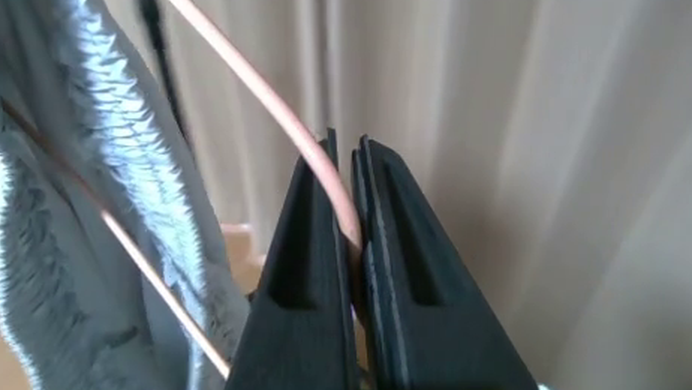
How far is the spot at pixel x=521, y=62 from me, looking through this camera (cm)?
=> Estimated at 63.6 centimeters.
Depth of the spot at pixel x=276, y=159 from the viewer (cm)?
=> Depth: 104.8 centimeters.
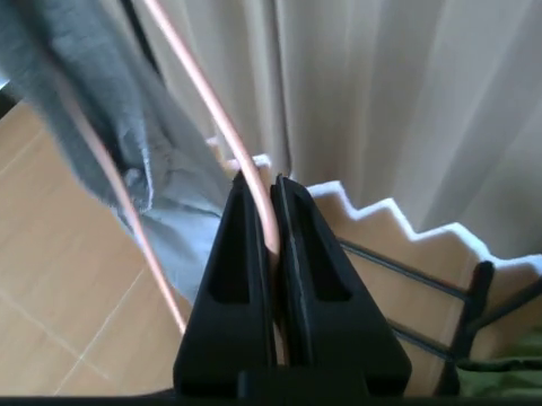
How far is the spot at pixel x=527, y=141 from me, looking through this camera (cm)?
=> Estimated at 73.0 centimeters.
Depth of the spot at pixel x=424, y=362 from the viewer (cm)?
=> Depth: 92.1 centimeters.
